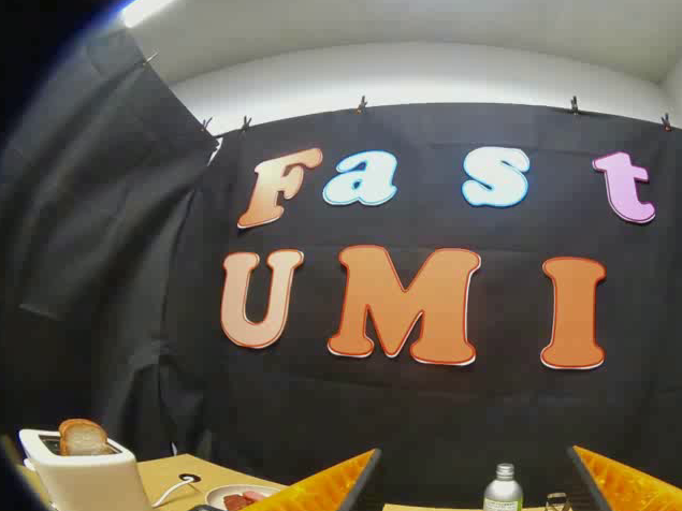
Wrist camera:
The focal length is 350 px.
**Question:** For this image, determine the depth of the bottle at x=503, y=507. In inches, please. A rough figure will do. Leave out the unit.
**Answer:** 13

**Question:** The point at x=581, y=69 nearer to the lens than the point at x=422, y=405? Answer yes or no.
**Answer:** no

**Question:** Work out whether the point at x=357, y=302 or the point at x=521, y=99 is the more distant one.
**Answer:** point at x=521, y=99

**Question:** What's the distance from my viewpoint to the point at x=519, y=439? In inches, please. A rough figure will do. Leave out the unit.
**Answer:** 23

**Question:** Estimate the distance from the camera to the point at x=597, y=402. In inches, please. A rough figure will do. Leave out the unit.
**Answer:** 22

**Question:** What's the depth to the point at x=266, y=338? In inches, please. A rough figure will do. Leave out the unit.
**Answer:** 38

